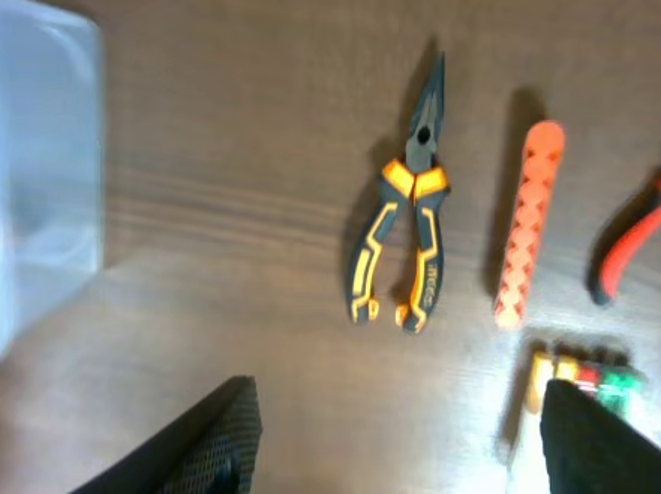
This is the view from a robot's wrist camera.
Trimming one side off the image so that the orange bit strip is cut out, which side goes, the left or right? right
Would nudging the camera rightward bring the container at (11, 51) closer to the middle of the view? no
